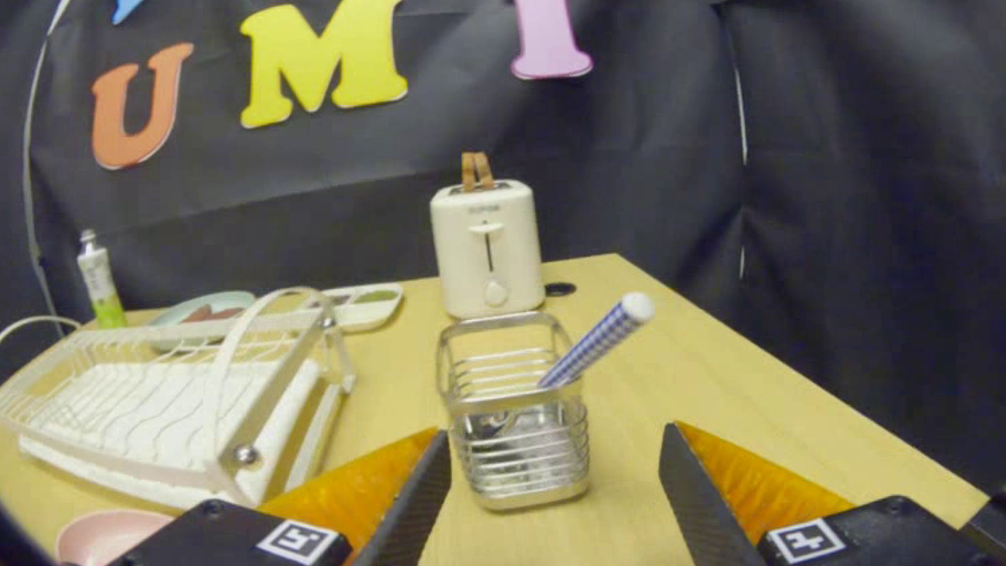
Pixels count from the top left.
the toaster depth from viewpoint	18.3 inches
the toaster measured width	4.6 inches
